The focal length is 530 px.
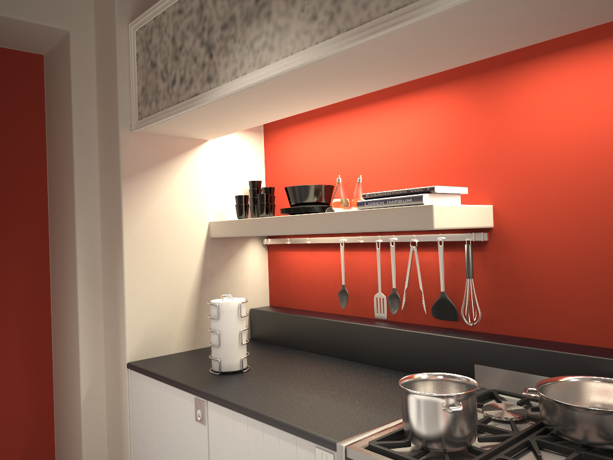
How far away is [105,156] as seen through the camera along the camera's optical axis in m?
2.56

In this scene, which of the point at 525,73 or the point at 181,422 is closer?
the point at 525,73

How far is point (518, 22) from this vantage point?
131 centimetres

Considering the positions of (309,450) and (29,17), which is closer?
(309,450)

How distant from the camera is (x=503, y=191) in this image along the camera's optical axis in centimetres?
192

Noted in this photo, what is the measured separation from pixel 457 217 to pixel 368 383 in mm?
683

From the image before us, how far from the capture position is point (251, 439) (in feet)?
5.60

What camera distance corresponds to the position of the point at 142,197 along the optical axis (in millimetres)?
2495

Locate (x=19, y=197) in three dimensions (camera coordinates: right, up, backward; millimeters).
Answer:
(-1505, 152, -2784)

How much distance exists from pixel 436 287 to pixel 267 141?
1318 millimetres

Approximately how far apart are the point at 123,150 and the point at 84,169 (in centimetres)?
29

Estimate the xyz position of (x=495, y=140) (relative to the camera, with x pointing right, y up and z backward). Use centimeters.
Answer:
(69, 32, -194)

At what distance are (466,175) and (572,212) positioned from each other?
42 cm

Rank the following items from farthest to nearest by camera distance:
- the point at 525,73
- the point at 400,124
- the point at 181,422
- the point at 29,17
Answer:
the point at 29,17 > the point at 400,124 > the point at 181,422 > the point at 525,73

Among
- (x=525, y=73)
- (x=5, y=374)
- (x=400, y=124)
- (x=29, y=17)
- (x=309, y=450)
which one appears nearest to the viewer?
(x=309, y=450)

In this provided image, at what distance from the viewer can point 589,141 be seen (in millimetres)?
1701

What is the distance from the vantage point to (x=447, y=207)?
5.77 feet

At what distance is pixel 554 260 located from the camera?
1.79m

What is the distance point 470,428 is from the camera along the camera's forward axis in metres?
1.31

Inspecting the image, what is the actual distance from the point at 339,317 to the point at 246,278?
2.09 feet

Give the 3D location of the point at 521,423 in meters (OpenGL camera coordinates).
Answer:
(0.62, -0.57, -1.54)

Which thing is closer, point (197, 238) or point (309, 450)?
point (309, 450)

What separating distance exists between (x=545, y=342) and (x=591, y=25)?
100 cm
